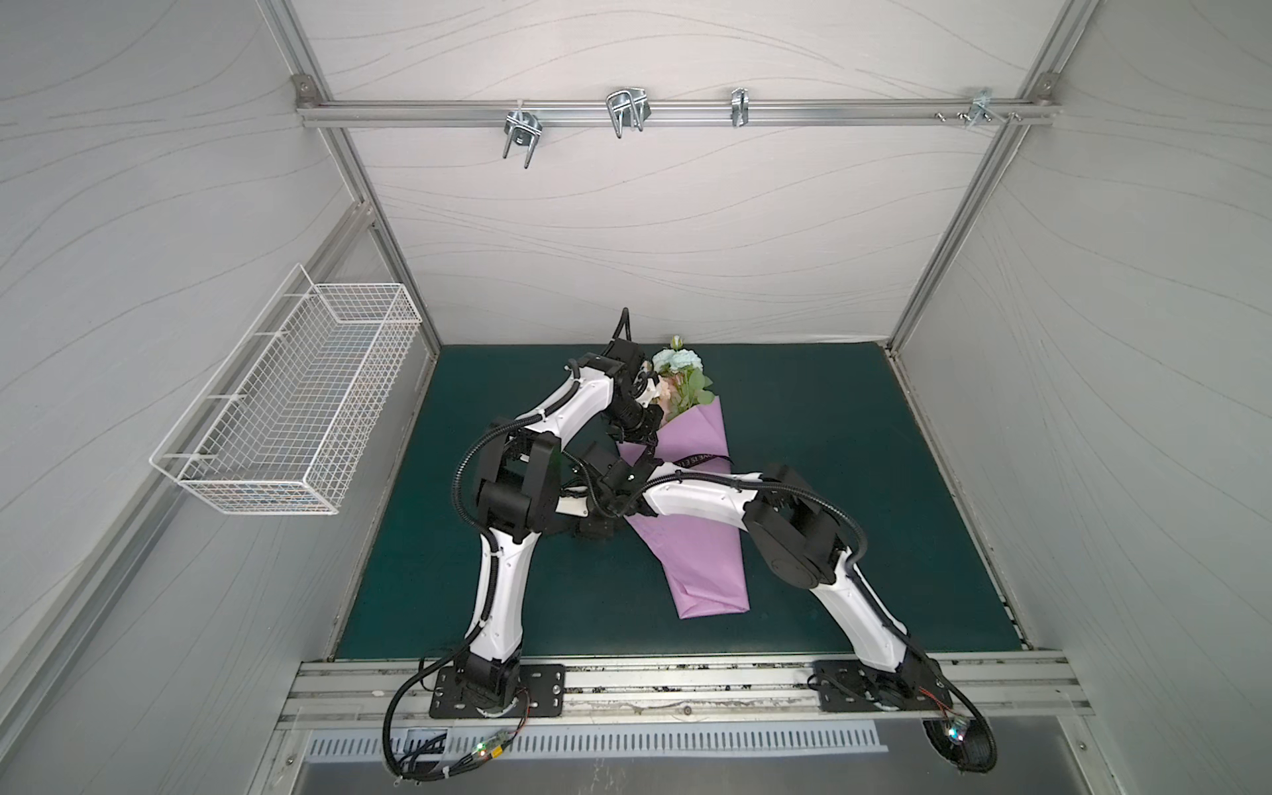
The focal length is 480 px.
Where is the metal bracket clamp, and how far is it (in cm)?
(740, 112), 80.1 cm
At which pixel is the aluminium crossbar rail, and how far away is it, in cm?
(314, 113), 78.9 cm
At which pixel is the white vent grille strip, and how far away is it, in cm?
(524, 743), 71.2 cm
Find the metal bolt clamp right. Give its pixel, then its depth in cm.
(980, 104), 78.3 cm
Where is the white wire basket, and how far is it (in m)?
(309, 415), 0.706 m
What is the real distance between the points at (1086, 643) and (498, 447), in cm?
93.7
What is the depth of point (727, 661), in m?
0.788
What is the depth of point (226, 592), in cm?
64.1
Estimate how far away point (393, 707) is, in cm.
67.5
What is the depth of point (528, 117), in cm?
79.6
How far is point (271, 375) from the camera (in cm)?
68.3
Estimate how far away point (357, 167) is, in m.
0.893
